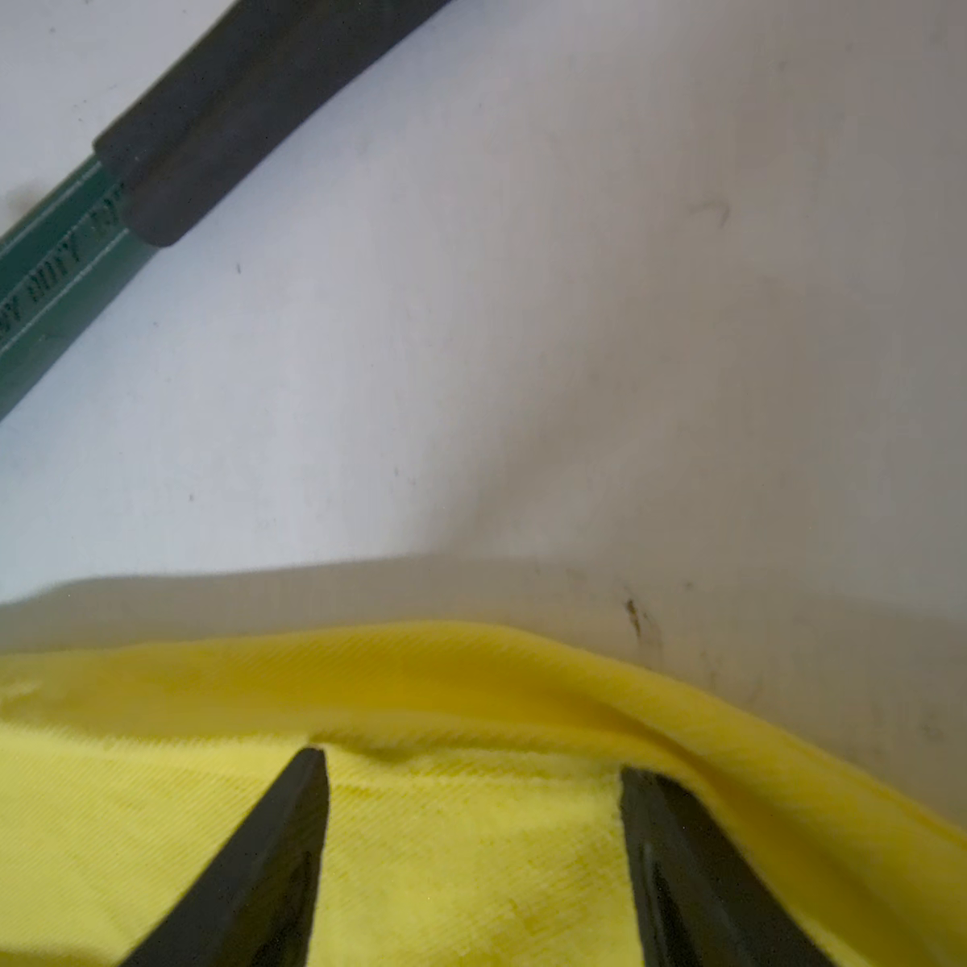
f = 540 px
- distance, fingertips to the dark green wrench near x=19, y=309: 0.145 meters
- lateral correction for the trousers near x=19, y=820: Left
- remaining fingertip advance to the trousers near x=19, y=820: 0.031 meters
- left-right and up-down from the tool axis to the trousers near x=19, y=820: 0.123 meters left / 0.058 meters down
